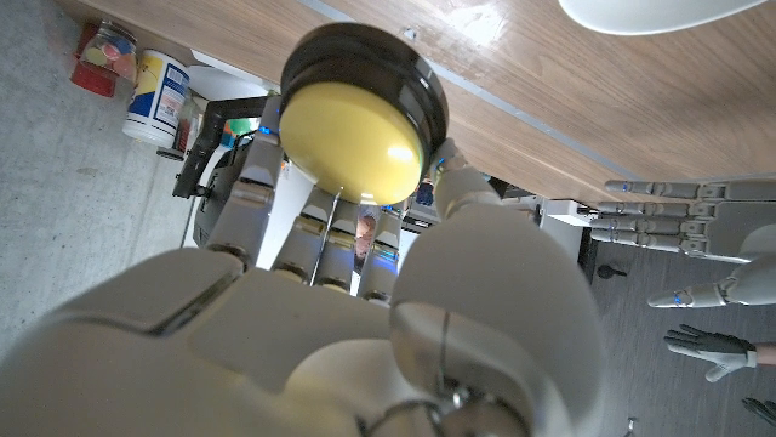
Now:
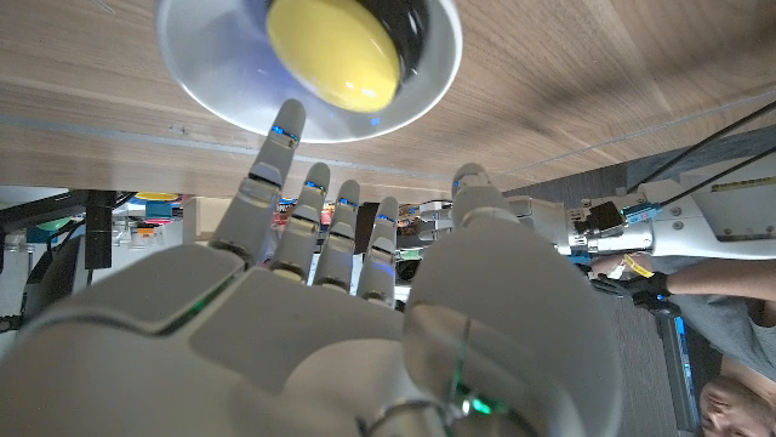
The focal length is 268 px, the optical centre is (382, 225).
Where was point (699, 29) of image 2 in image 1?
out of view
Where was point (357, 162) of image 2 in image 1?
[534, 114]
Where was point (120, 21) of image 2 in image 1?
out of view
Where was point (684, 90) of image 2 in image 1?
out of view
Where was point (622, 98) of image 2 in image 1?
out of view
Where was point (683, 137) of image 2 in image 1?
out of view
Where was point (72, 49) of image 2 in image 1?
out of view
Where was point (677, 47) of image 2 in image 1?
out of view
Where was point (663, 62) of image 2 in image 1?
out of view
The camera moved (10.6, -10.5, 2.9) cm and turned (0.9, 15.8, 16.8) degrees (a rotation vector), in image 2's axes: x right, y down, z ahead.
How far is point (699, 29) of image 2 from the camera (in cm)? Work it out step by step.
Same point in image 1: out of view, so can't triangulate
Depth by eye ≈ 22.1 cm
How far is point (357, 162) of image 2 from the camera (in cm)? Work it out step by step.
Same point in image 1: (534, 114)
Lens distortion: small, but non-square pixels can throw off triangulation
Depth by eye ≈ 45.1 cm
